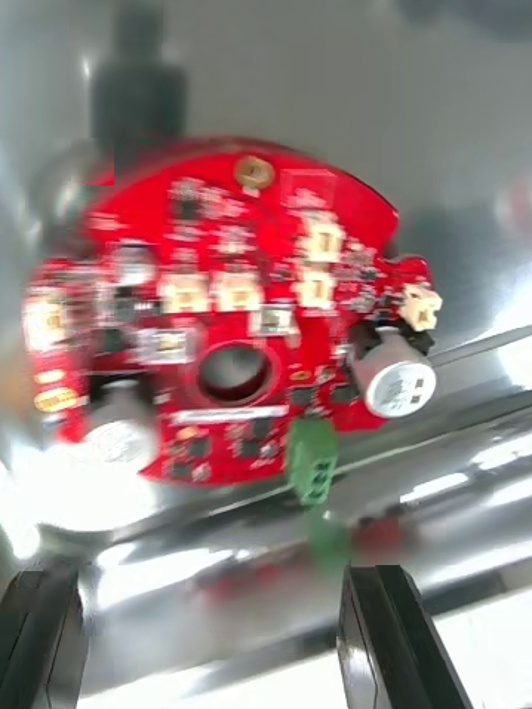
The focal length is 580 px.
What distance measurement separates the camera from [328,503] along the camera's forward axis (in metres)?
0.173

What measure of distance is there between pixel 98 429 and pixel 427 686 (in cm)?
7.7

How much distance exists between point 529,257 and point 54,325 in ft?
0.387

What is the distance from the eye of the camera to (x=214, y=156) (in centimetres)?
10.9

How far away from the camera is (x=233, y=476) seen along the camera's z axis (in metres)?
0.160

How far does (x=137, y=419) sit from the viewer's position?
0.417 ft

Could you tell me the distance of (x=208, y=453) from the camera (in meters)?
0.153

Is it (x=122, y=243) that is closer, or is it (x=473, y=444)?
(x=122, y=243)

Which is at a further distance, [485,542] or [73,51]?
[485,542]

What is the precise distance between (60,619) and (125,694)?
83 millimetres

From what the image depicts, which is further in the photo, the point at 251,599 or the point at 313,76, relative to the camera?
the point at 251,599

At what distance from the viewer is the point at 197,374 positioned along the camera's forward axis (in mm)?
139

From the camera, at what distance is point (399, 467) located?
173 mm

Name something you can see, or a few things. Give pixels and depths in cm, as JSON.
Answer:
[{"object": "round red circuit board", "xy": [225, 328], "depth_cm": 13.1}]

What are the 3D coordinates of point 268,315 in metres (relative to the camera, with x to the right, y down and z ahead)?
(0.001, -0.009, 0.131)

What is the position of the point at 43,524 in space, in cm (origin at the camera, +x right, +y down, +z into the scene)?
(-6.1, 4.7, 15.9)

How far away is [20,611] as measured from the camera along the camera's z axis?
9.1cm

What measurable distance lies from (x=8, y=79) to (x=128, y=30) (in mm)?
27
